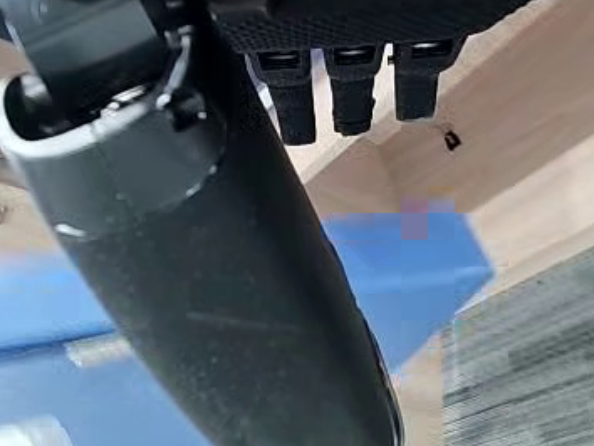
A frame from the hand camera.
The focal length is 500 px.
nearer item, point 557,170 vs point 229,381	point 229,381
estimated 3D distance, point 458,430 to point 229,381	73.4 cm
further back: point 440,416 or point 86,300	point 440,416
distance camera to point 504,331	70.5 cm
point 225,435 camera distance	7.9 cm
